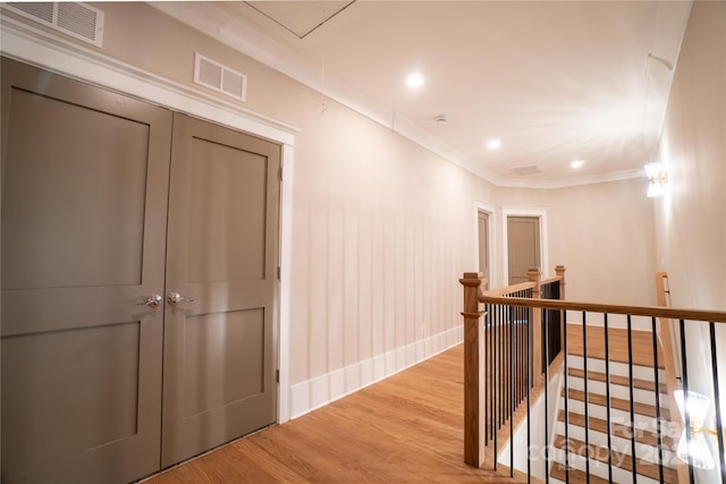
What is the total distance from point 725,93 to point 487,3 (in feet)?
4.30

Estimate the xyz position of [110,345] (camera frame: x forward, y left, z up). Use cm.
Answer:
(174, 133, -54)

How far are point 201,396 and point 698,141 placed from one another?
11.3 feet

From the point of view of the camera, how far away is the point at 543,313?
6.17 feet

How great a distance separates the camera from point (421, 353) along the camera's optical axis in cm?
399

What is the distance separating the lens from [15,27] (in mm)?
1480

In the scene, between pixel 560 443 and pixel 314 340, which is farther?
pixel 560 443

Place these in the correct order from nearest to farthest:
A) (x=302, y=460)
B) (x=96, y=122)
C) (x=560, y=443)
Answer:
(x=96, y=122), (x=302, y=460), (x=560, y=443)

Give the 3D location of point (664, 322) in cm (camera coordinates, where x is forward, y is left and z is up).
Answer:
(411, -374, -100)

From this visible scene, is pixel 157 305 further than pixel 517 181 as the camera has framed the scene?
No

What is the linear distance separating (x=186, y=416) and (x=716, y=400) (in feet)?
8.34

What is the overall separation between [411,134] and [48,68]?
10.7ft

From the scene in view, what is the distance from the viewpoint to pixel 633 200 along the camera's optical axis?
574 cm

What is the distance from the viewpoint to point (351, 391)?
301 cm

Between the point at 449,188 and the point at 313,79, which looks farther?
the point at 449,188

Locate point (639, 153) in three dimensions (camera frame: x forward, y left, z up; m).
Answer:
(4.89, -4.09, 1.31)

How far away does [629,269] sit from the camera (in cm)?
571

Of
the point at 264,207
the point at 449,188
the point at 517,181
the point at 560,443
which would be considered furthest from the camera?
the point at 517,181

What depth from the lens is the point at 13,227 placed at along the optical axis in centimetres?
147

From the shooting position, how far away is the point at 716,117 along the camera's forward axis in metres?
1.67

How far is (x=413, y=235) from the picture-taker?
13.2ft

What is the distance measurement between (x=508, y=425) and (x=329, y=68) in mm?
3156

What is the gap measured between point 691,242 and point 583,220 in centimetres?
421
